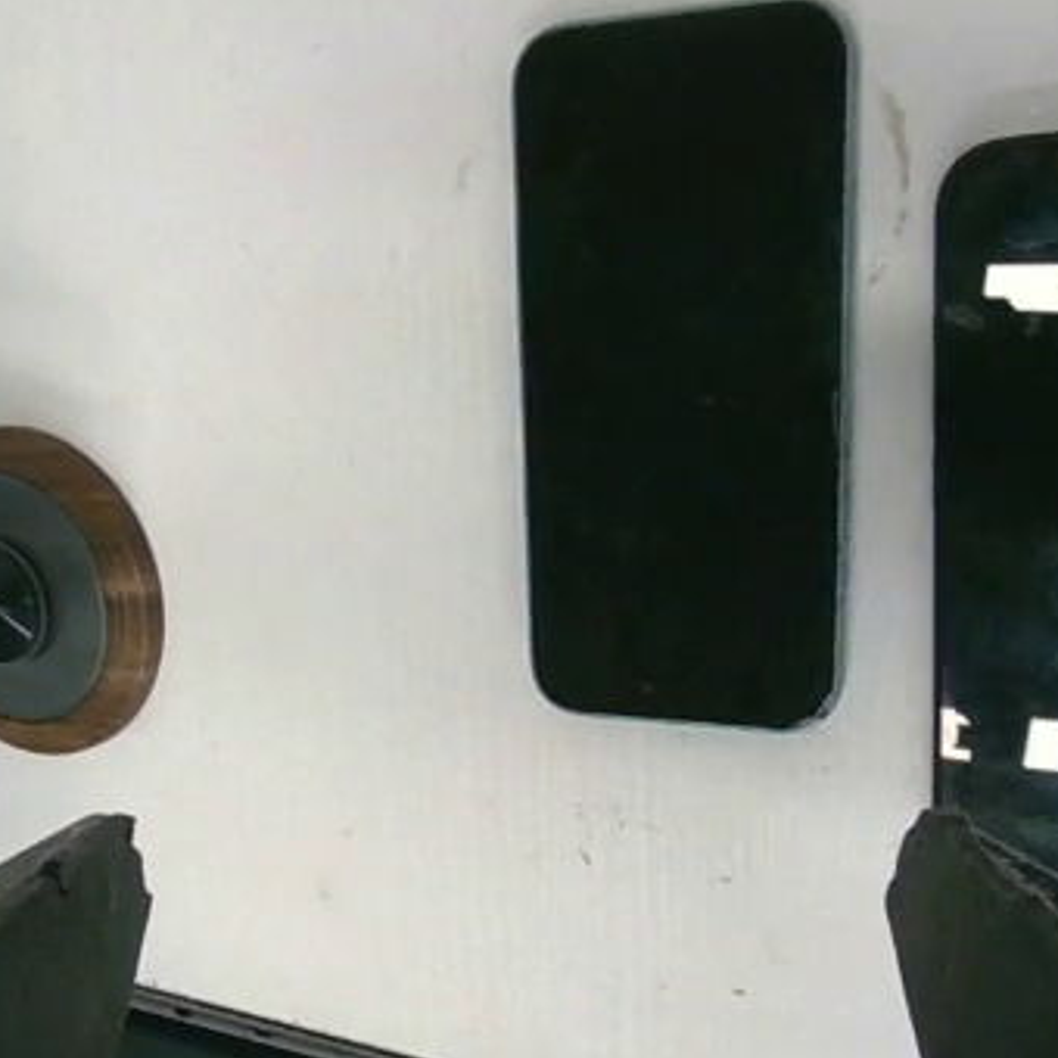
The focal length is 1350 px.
Give me the longest visible dimension of the phone at pixel (683, 107). (in inches) Number only.
=> 5.7
How broad is the phone at pixel (683, 107)? (in inches) Number only.
=> 2.7
